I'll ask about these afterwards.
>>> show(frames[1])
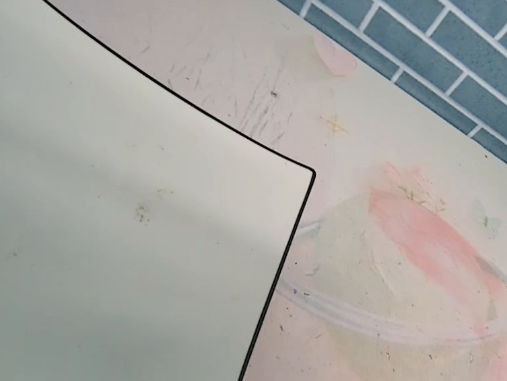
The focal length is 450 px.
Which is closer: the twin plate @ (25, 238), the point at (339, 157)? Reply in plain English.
The twin plate @ (25, 238) is closer.
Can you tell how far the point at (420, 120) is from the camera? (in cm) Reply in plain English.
I'd say 49.8 centimeters.
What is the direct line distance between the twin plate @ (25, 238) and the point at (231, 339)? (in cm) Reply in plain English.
Roughly 12.2 centimeters in a straight line.
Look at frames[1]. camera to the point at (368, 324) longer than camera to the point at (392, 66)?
No.
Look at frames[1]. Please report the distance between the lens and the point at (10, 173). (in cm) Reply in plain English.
It's 30.5 centimeters away.
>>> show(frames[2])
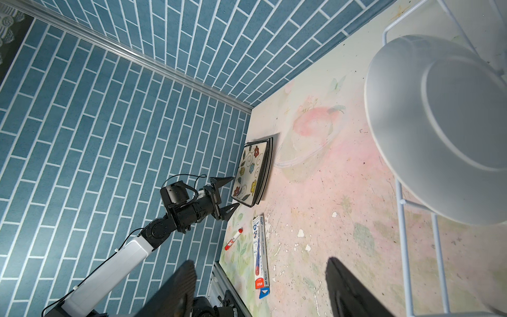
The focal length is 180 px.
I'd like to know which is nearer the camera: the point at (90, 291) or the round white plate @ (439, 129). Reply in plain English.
The round white plate @ (439, 129), by the look of it.
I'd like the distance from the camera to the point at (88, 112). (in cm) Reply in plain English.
66.3 centimeters.
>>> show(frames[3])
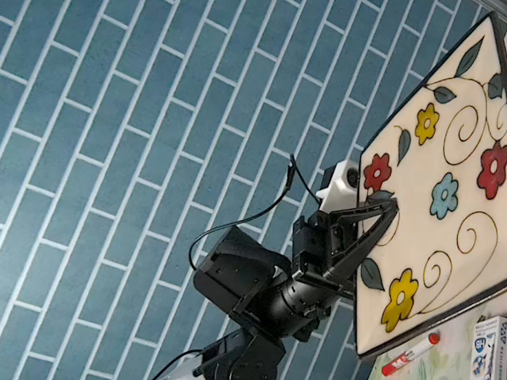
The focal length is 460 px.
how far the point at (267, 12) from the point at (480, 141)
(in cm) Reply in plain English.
roughly 56.2 centimeters
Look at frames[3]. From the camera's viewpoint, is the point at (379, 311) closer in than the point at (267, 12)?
Yes.
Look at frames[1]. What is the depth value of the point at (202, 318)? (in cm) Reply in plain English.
That's 29.0 centimeters.
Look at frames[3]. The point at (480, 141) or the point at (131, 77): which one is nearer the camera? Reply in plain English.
It looks like the point at (480, 141) is nearer.
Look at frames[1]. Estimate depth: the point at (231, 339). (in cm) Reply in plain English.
I'd estimate 28.8 centimeters.
